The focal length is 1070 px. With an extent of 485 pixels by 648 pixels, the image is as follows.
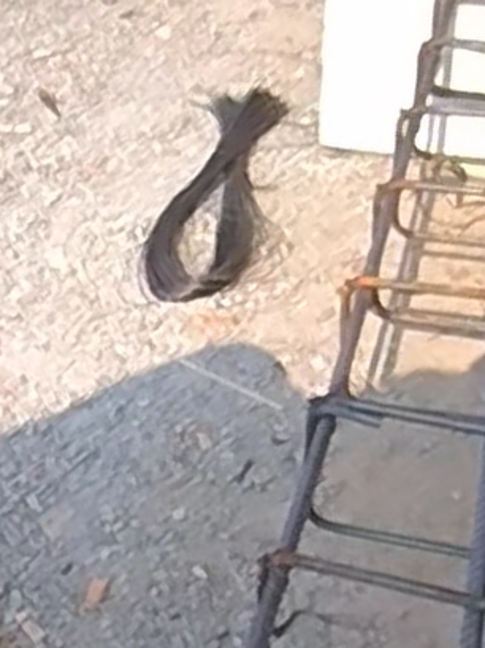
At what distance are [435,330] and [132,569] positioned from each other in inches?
15.23

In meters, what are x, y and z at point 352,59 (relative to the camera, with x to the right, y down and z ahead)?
(0.126, -0.306, 1.250)

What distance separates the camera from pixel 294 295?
1066 mm

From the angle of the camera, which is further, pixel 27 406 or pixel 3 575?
pixel 27 406

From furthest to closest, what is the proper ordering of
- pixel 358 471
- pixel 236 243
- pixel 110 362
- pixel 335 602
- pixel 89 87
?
1. pixel 89 87
2. pixel 236 243
3. pixel 110 362
4. pixel 358 471
5. pixel 335 602

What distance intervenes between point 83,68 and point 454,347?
723 millimetres

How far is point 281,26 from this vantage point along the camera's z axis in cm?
155.3

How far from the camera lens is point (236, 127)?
4.231 feet

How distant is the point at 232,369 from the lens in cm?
97.4

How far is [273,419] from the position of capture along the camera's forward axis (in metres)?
0.926

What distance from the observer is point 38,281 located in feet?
3.588

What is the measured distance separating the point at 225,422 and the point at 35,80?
0.712 meters

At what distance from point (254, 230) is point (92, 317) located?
213 mm

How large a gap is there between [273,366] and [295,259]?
0.174 m

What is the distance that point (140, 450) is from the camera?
0.898 m

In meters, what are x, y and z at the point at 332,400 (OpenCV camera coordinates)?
(0.053, 0.045, 0.644)

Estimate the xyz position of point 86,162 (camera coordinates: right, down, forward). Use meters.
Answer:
(-0.189, -0.196, 1.278)

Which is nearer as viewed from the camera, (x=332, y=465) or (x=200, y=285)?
(x=332, y=465)

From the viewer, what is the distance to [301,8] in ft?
5.280

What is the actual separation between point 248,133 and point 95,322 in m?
0.372

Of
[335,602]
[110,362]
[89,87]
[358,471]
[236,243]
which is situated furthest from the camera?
[89,87]

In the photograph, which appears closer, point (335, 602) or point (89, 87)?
point (335, 602)

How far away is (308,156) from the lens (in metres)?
1.267
